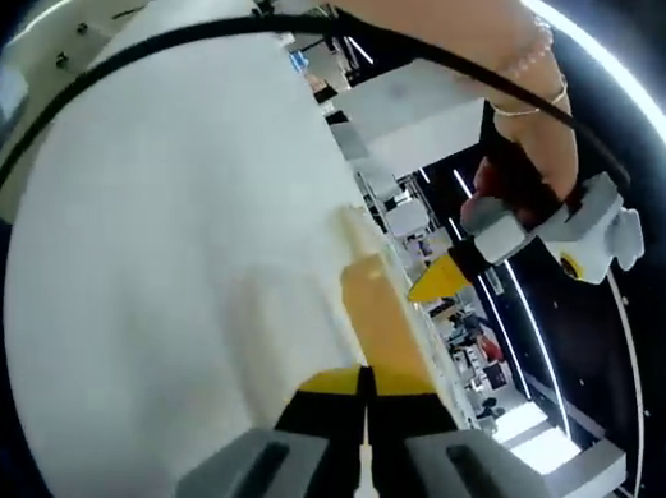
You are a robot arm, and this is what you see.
> Depth estimate for point x=325, y=75, please.
A: 1767 millimeters
B: 3593 millimeters
B
> How far does the camera sit from point x=299, y=263?
A: 248 millimeters
B: 159 millimeters
C: 389 millimeters
D: 101 millimeters
A
> Find the depth of point x=298, y=256.
A: 435 millimeters
B: 254 millimeters
C: 743 millimeters
B
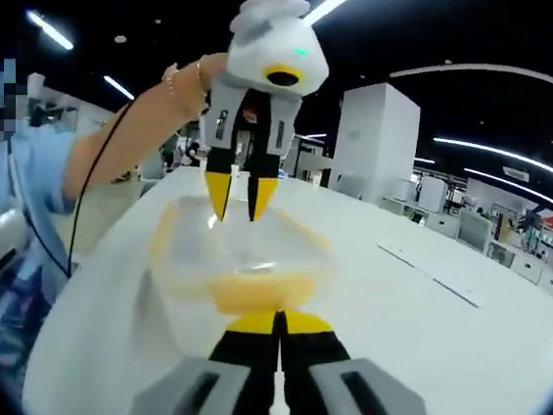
> Depth estimate for point x=413, y=269, please.
A: 334 millimeters
B: 163 millimeters
A
> How far does the camera sit from point x=226, y=77?
A: 144 millimeters
B: 255 millimeters
A
> Find the depth of point x=164, y=327.
A: 600 millimeters
B: 285 millimeters
C: 64 millimeters
D: 135 millimeters
D
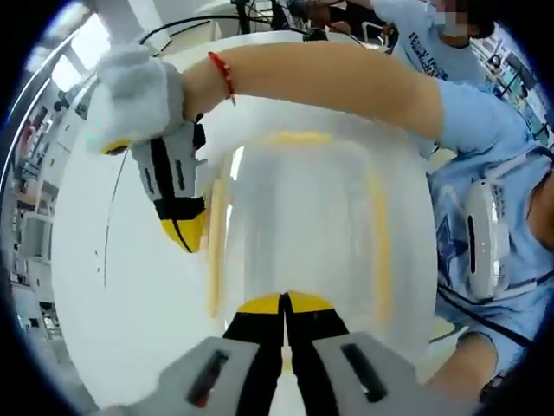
> Depth estimate for point x=209, y=113, please.
A: 275 millimeters
B: 389 millimeters
A
> How far does the camera sit from point x=209, y=205?
A: 451 millimeters
B: 229 millimeters
B
> Find the depth of point x=415, y=186.
A: 604 millimeters
B: 305 millimeters
C: 217 millimeters
D: 429 millimeters
C
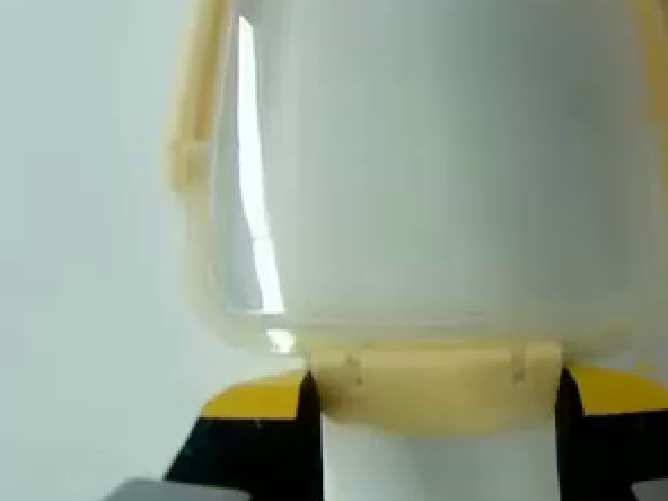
> Depth estimate for point x=77, y=206, please.
A: 92 millimeters
B: 55 millimeters
C: 154 millimeters
D: 258 millimeters
C
> How far does the camera sit from point x=362, y=468?
A: 214 millimeters
B: 130 millimeters
B
> Find the depth of point x=599, y=328.
A: 65 millimeters
B: 116 millimeters
C: 208 millimeters
B
